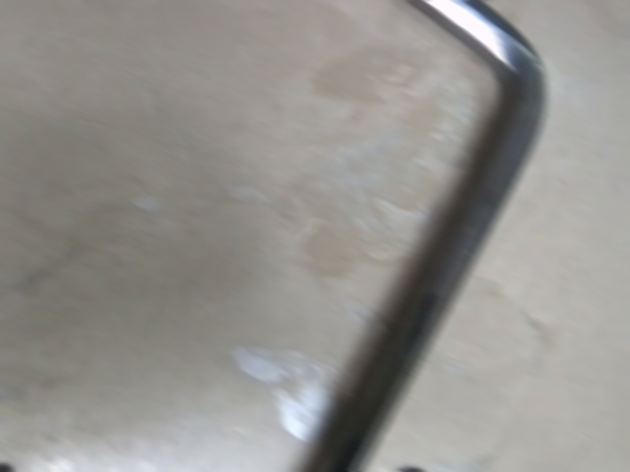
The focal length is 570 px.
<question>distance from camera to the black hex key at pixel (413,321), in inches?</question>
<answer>Approximately 5.6 inches.</answer>
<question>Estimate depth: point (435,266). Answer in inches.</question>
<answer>Approximately 5.7 inches.</answer>
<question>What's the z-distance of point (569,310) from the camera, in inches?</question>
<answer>Approximately 6.4 inches.</answer>
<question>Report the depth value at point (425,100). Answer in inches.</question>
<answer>Approximately 5.6 inches.</answer>
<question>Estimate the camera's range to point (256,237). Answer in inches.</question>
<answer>Approximately 5.1 inches.</answer>
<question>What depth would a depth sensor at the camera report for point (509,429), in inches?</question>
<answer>Approximately 6.4 inches.</answer>
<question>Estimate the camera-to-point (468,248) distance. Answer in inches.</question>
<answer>Approximately 5.6 inches.</answer>
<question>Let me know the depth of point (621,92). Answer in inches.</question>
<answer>Approximately 6.3 inches.</answer>
